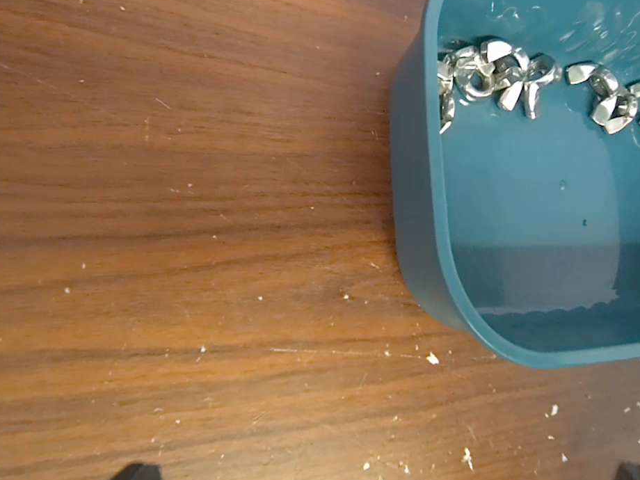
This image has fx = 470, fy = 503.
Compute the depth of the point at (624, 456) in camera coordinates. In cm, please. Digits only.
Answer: 25.9
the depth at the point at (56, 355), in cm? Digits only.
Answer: 19.3
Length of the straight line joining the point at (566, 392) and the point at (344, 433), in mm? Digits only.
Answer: 131
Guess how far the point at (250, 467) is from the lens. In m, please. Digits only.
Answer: 0.206
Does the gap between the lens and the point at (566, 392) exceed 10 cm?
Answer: yes
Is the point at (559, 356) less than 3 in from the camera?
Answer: no
